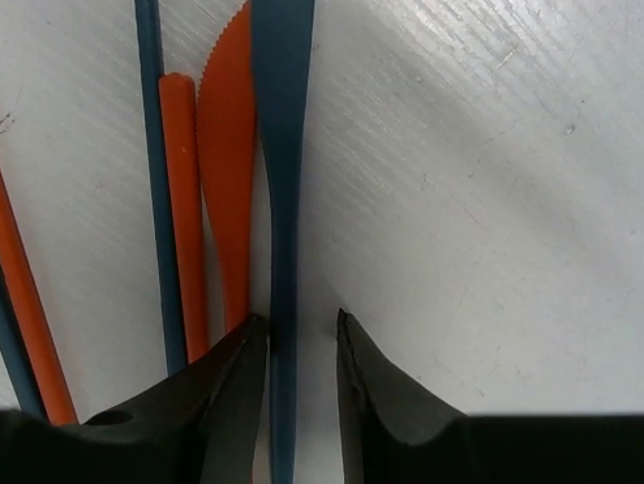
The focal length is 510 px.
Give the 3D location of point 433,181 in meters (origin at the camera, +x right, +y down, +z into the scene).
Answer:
(0.028, -0.015, 0.131)

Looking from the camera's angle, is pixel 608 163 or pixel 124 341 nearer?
pixel 608 163

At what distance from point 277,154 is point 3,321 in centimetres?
9.6

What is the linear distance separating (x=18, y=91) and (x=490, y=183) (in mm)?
118

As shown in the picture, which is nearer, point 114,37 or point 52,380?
point 114,37

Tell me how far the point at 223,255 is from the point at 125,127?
0.132 feet

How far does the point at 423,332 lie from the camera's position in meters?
0.150

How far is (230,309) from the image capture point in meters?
0.145

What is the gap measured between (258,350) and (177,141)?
0.180 ft

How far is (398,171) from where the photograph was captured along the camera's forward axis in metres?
0.130

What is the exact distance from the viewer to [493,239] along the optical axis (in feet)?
0.451

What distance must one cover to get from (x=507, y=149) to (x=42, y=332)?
0.140 m

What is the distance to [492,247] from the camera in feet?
0.454

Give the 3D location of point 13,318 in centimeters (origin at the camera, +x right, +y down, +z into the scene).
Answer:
(-9.1, 2.3, 14.8)

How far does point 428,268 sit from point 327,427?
0.065 meters

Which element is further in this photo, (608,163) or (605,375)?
(605,375)

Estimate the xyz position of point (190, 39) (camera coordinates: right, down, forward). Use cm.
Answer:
(-3.0, -4.6, 11.8)

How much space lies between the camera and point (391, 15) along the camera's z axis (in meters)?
0.116

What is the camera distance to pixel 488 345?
151 millimetres

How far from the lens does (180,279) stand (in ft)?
0.464

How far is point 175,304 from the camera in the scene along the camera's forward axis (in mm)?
145
